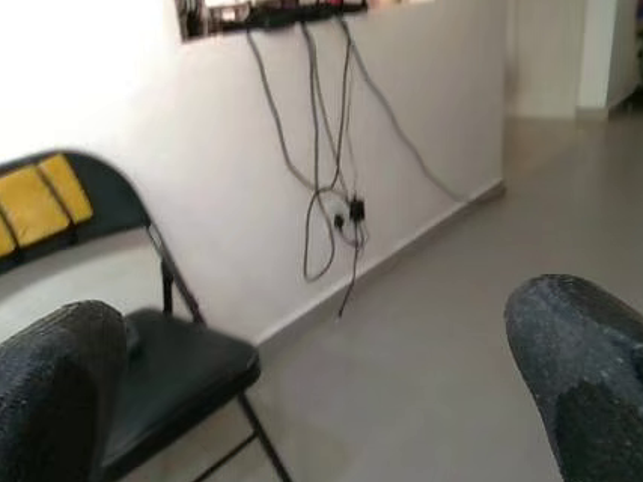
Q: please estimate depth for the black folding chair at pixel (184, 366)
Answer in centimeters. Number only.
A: 92.0
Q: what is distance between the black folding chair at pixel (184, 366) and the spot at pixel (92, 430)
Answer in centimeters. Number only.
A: 87.5
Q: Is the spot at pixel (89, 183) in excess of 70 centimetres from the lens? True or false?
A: true
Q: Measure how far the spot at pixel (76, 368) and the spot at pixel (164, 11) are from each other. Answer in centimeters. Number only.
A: 118.3
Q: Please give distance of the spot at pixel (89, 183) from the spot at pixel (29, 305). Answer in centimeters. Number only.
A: 22.9
